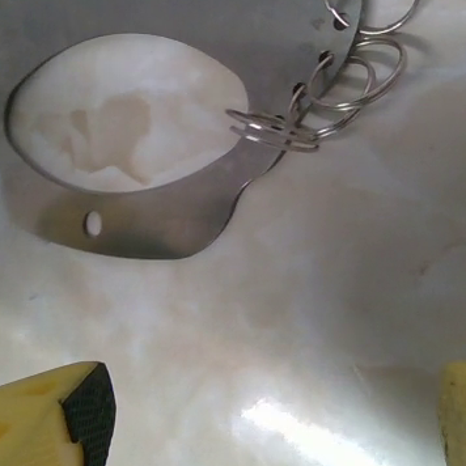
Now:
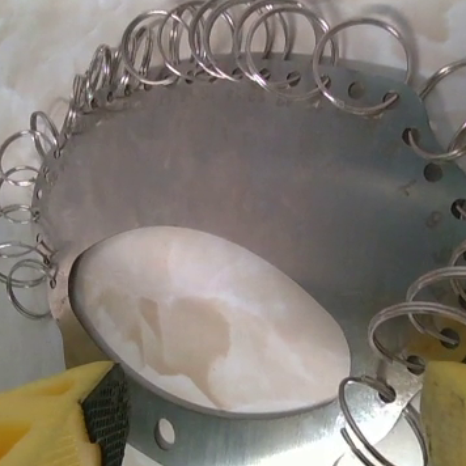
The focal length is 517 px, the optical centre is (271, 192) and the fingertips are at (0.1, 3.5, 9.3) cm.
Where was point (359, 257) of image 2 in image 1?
[254, 14]
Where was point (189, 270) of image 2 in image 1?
[114, 72]
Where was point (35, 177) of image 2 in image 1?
out of view
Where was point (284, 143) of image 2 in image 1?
out of view
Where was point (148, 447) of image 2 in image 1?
[78, 239]
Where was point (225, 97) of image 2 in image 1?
out of view
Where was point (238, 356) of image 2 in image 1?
[158, 132]
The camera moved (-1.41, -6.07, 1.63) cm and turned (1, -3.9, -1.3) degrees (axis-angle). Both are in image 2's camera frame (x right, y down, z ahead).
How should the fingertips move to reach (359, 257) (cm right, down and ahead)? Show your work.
In image 1: (254, 14)
Lens distortion: small
Corrected for the turn = (254, 14) rotated by (-1, 3.9, 1.3) degrees = (293, 24)
Shift in y = 24 − 257 = -233 px
Pixels from centre = 24 − 192 = -168 px
Depth = (focal length × move down − pixels from centre × move ahead) ÷ shift = (517 × (-6.07) − (-168) × 1.63) ÷ (-233) = (-3138.19 − (-273.84)) ÷ (-233) = -2864.35 ÷ (-233) = 12.3 cm
Right of the camera = (x − centre x) × depth ÷ focal length = (359 − 271) × 12.3 ÷ 517 = 2.1 cm
Down from the camera = (y − centre y) × depth ÷ focal length = (257 − 192) × 12.3 ÷ 517 = 1.5 cm
From the fingertips = (right, down, depth) − fingertips = (2.1, 1.5, 12.3) − (0.1, 3.5, 9.3) = (2.0, -2.0, 3.0) cm
Between the fingers? no
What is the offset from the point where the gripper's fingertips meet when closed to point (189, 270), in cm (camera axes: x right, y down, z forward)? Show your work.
In image 1: (114, 72)
Lens distortion: small
Corrected for the turn = (114, 72) rotated by (-1, 3.9, 1.3) degrees = (155, 80)
Shift in y = 80 − 270 = -190 px
Pixels from centre = 80 − 192 = -112 px
Depth = (focal length × move down − pixels from centre × move ahead) ÷ shift = (517 × (-6.07) − (-112) × 1.63) ÷ (-190) = (-3138.19 − (-182.56)) ÷ (-190) = -2955.63 ÷ (-190) = 15.6 cm
Right of the camera = (x − centre x) × depth ÷ focal length = (189 − 271) × 15.6 ÷ 517 = -2.5 cm
Down from the camera = (y − centre y) × depth ÷ focal length = (270 − 192) × 15.6 ÷ 517 = 2.4 cm
From the fingertips = (right, down, depth) − fingertips = (-2.5, 2.4, 15.6) − (0.1, 3.5, 9.3) = (-2.6, -1.1, 6.3) cm
Between the fingers? no
